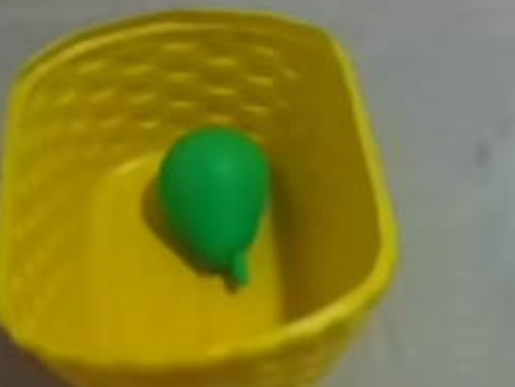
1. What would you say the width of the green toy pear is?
About 64 mm
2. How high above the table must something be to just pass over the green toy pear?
About 58 mm
